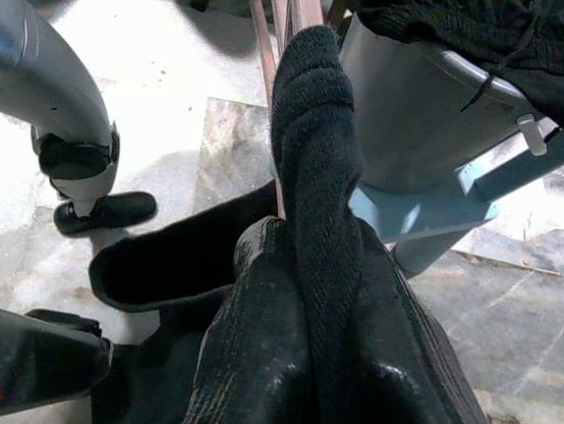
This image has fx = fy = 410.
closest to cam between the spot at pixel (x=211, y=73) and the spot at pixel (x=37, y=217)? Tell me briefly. the spot at pixel (x=37, y=217)
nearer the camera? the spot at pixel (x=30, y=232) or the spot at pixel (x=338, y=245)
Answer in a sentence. That's the spot at pixel (x=338, y=245).
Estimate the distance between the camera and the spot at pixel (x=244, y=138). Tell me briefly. Depth: 95.1 cm.
